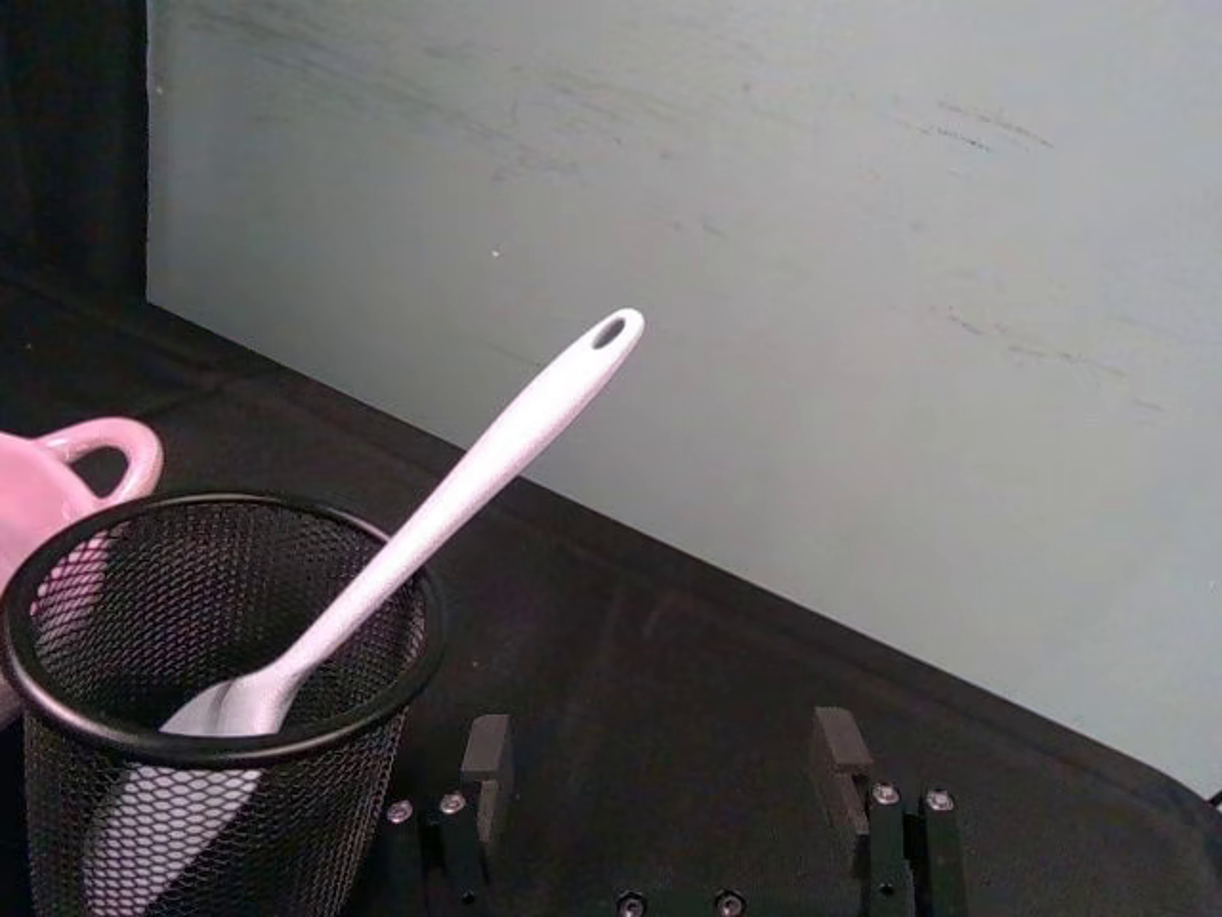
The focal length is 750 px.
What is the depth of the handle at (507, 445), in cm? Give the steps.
Physical span: about 13.7 cm
Endpoints: (271, 683), (639, 314)
Apparent span = sqrt((639 - 271)^2 + (683 - 314)^2) = 521 px
Distance = focal length * physical span / apparent span = 750 * 13.7 / 521 = 19.7 cm
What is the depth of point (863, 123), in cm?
60.9
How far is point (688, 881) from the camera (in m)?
0.271
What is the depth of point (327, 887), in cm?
18.6
